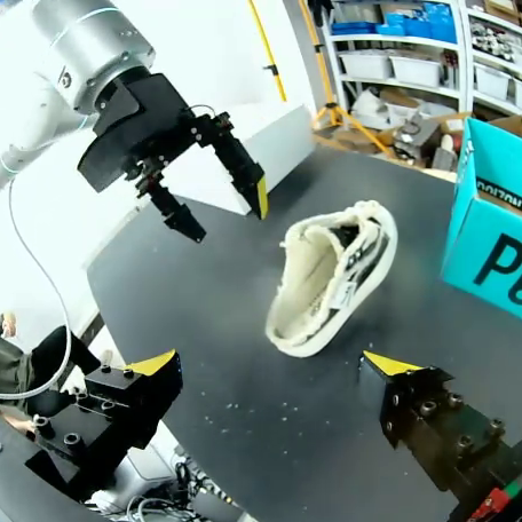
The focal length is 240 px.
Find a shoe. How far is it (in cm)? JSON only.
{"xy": [340, 254], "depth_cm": 25.1}
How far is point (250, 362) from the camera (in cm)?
31.2
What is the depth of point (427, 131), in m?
1.200
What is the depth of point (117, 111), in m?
0.129
